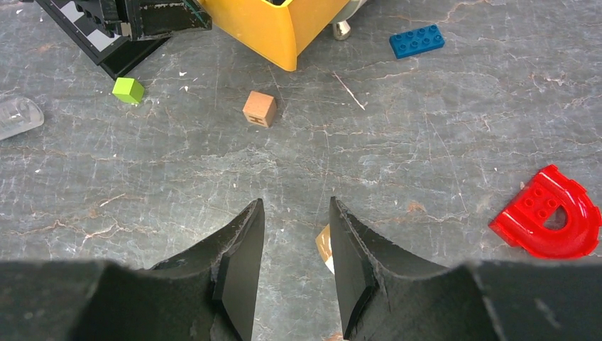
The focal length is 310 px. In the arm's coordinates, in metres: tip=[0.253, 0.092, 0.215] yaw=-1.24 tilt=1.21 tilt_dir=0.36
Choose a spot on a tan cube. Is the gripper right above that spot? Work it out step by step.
Tan cube: at (260, 106)
Where the gripper would land: (313, 244)
Offset right in the image ≈ -0.060 m
Offset up in the image ≈ 0.159 m
Image right, in the arm's axes = (cos(yaw), sin(yaw)) = (cos(-1.24), sin(-1.24)) = (0.325, -0.946)
Image up, in the arm's axes = (-sin(yaw), cos(yaw)) = (0.946, 0.325)
Move = offset right · image right + offset up · image up = -0.060 · (0.325, -0.946) + 0.159 · (0.946, 0.325) = (0.131, 0.108) m
Goal = tip + move = (0.253, 0.092) + (0.131, 0.108) = (0.384, 0.200) m
Distance to move = √(0.131² + 0.108²) = 0.170 m
Lined up (within 0.02 m)? 0.170 ≥ 0.02, so no
